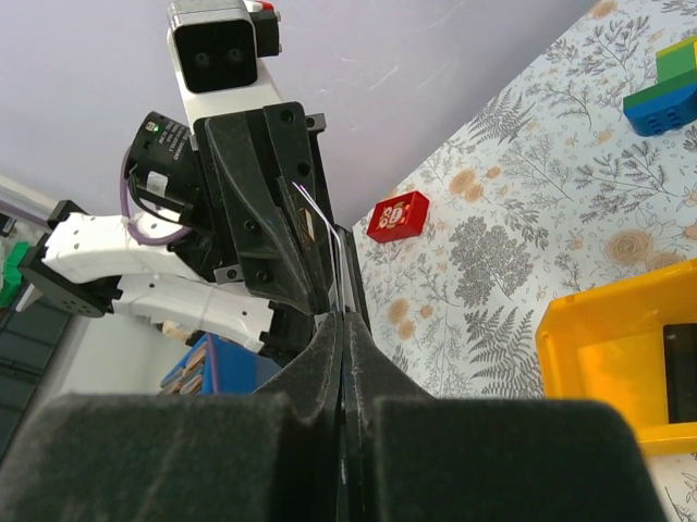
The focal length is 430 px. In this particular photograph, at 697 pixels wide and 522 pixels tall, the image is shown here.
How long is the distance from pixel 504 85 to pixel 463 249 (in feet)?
1.09

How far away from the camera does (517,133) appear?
0.61 meters

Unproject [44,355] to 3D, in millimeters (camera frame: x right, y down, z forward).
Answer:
(-1554, 458, 2152)

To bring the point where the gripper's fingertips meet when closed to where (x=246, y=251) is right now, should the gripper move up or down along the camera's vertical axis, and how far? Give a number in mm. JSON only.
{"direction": "up", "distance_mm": 27}

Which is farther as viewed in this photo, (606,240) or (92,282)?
(92,282)

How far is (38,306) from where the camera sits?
7.517ft

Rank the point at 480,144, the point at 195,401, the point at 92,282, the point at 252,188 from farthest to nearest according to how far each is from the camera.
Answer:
the point at 480,144
the point at 92,282
the point at 252,188
the point at 195,401

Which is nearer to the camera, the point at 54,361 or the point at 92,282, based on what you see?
the point at 92,282

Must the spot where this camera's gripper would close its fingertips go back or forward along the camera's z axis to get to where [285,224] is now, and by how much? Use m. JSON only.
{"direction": "forward", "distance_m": 0.059}

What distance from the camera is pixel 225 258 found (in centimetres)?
26.3

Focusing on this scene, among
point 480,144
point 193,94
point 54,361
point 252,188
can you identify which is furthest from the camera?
point 54,361

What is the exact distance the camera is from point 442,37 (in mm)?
660

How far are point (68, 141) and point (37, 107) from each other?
0.203 ft

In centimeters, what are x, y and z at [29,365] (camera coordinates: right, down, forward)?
(-156.9, 49.5, 207.5)

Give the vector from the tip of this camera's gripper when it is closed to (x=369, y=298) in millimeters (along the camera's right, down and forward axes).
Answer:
(35, 34, 540)

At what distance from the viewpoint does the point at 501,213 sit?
22.11 inches

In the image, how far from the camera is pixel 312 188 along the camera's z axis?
0.736 feet

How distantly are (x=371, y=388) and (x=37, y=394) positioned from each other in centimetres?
251.6

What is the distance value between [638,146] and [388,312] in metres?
0.37

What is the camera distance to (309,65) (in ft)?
2.17

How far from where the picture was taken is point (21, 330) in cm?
215.3

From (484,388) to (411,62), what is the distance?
0.51 m

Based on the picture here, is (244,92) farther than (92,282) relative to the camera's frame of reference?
No

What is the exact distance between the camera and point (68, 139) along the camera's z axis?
2.242 ft

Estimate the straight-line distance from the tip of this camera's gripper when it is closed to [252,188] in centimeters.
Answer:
10.4

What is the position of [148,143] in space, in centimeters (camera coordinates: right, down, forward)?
(-13.7, -8.4, 29.0)

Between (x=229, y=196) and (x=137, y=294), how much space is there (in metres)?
0.35
